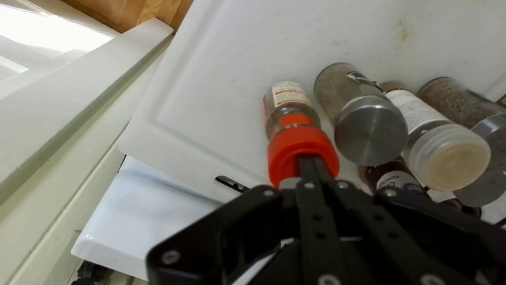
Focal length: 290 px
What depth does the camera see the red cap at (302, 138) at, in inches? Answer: The depth is 6.6 in.
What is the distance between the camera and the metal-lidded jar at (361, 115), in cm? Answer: Maybe 17.7 cm.
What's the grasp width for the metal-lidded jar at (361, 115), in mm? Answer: Approximately 37 mm.
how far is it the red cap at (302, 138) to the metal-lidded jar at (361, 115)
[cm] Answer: Best guess: 4.1 cm.
